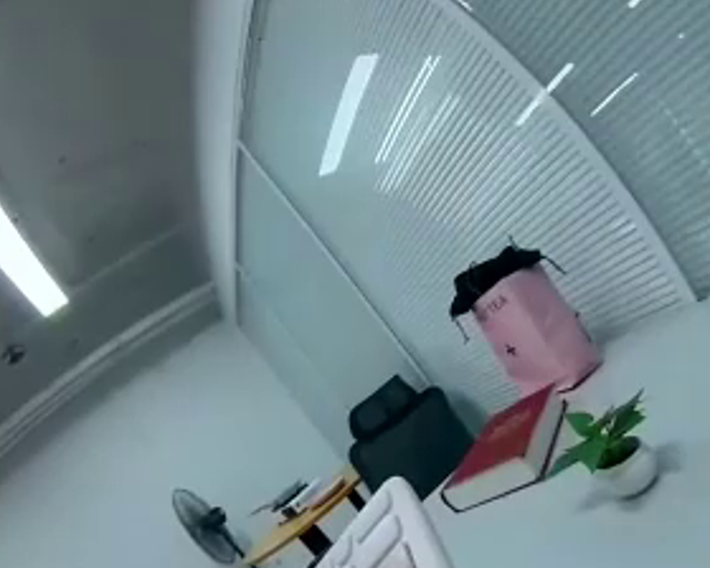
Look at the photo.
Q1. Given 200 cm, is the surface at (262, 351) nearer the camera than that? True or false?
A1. False.

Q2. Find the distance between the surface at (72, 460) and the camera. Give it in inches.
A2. 118.9

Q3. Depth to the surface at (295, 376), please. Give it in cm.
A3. 317.1

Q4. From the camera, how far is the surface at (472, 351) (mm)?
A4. 1320

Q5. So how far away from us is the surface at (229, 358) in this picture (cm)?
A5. 373.7

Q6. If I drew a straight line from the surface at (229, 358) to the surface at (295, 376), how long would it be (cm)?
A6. 93.0

